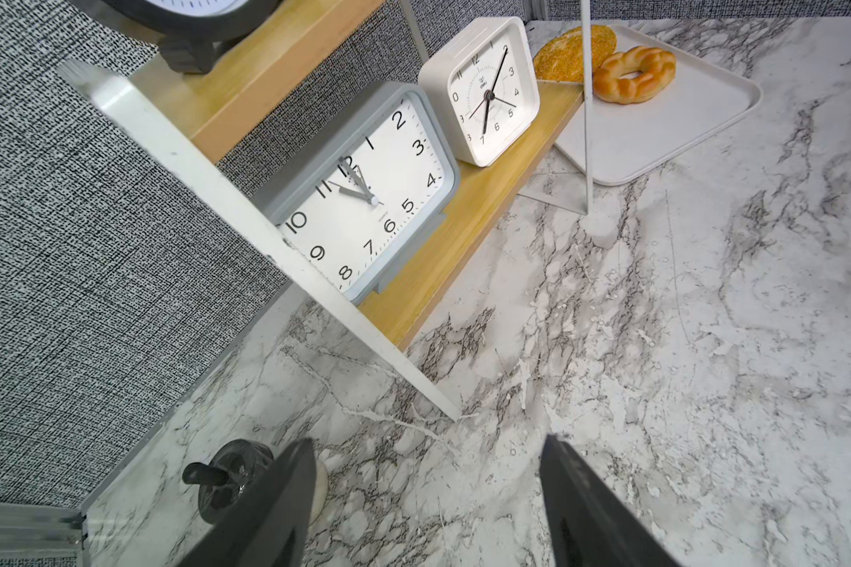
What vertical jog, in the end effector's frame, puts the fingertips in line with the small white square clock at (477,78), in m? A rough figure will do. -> Up: 0.08 metres
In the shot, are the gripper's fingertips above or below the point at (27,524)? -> Above
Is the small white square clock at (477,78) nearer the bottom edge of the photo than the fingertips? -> No
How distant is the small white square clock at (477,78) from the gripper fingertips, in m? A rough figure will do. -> Roughly 0.26 metres
